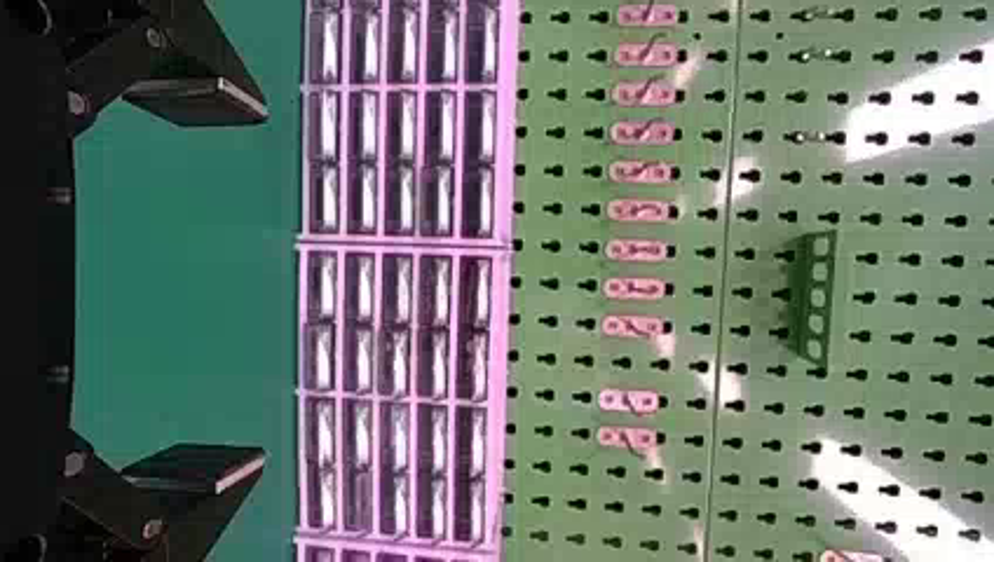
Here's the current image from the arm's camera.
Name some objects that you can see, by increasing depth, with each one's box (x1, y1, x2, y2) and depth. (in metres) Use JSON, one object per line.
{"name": "pink storage rack", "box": [295, 0, 518, 562], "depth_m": 0.538}
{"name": "pink plastic hook", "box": [614, 42, 680, 68], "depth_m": 0.650}
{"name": "pink plastic hook", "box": [612, 82, 678, 108], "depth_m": 0.653}
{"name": "green pegboard", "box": [506, 0, 994, 562], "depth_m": 0.654}
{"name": "pink plastic hook", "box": [612, 122, 675, 145], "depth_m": 0.657}
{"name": "pink plastic hook", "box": [610, 162, 673, 185], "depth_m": 0.661}
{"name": "pink plastic hook", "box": [607, 199, 673, 222], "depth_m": 0.663}
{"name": "pink plastic hook", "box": [605, 239, 670, 262], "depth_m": 0.666}
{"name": "pink plastic hook", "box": [605, 279, 668, 300], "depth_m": 0.669}
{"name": "pink plastic hook", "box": [602, 316, 668, 337], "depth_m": 0.671}
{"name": "pink plastic hook", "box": [598, 426, 656, 454], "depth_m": 0.676}
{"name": "pink plastic hook", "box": [598, 389, 659, 414], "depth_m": 0.678}

